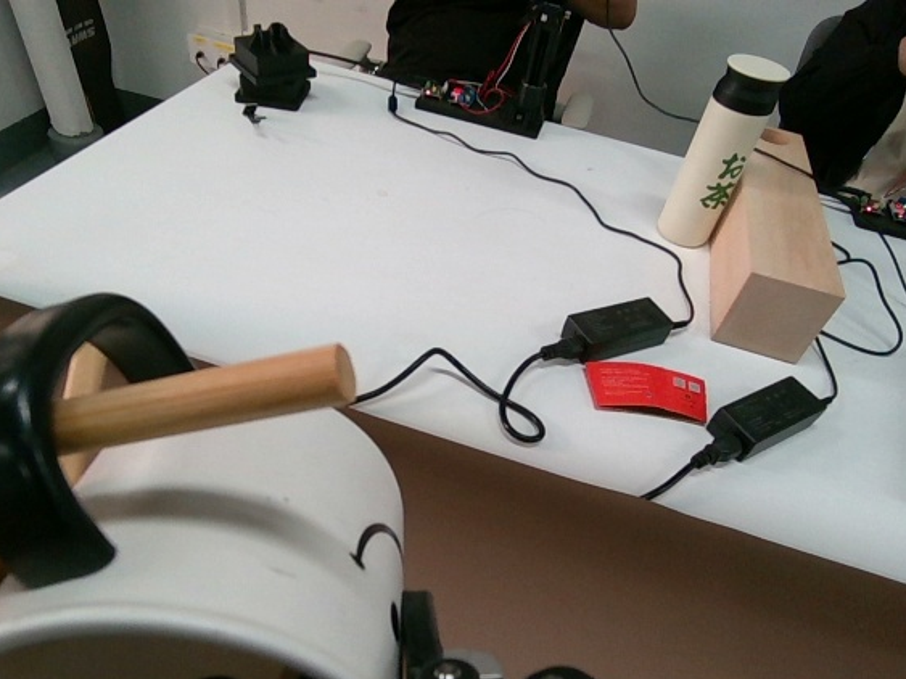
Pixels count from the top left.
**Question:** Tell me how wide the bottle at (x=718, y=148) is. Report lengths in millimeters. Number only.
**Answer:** 67

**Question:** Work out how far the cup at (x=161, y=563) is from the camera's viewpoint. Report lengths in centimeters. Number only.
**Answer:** 10.6

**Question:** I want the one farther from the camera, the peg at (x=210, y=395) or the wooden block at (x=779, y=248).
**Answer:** wooden block

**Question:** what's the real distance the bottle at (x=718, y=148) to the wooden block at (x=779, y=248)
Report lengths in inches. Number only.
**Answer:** 6.0

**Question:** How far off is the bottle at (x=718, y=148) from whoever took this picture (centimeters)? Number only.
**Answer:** 71.7

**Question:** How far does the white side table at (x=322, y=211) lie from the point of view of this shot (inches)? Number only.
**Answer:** 29.3

